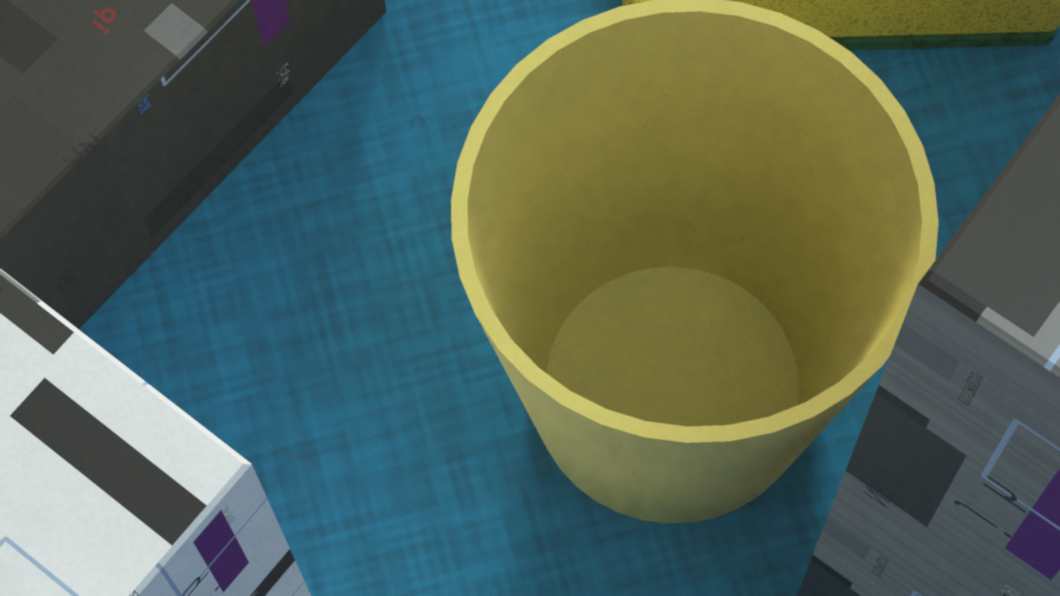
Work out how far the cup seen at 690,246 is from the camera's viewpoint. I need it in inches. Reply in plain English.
In camera coordinates, the cup seen at 690,246 has a depth of 19.5 in.
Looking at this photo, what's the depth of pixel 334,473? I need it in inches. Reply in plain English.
Seen from the camera, pixel 334,473 lies at a depth of 19.3 in.
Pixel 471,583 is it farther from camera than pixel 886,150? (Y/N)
Y
